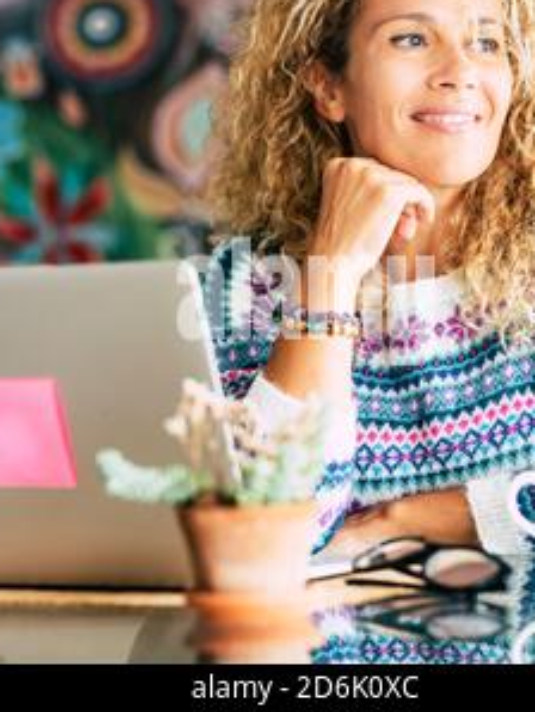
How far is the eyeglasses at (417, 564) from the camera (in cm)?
102.9
